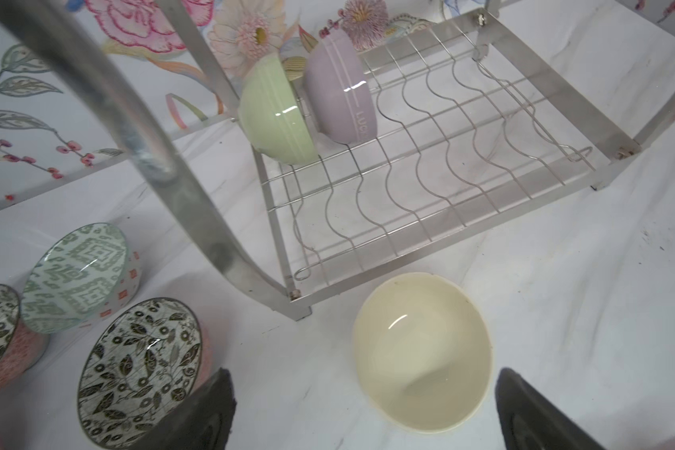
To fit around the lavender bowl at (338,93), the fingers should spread 6 cm.
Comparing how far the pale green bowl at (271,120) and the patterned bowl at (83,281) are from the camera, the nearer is the pale green bowl.
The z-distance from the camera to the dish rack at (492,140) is 37 cm.
